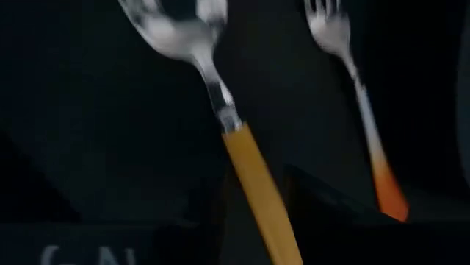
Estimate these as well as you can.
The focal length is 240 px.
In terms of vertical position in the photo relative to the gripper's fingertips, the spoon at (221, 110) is further up.
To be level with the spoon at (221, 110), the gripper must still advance 2.1 cm.
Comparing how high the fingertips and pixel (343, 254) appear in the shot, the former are higher.
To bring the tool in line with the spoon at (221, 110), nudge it left.
